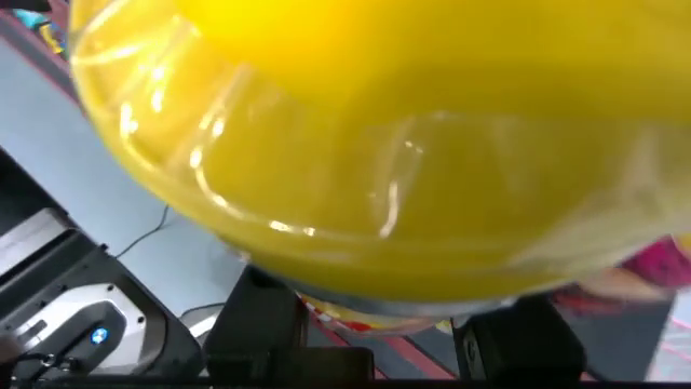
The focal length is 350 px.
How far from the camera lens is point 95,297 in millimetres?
417

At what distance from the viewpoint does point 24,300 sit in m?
0.396

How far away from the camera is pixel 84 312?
1.344 feet

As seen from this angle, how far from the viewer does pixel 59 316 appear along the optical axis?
0.399m

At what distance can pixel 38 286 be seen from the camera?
405 mm

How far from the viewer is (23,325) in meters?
0.386

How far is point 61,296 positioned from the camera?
408mm
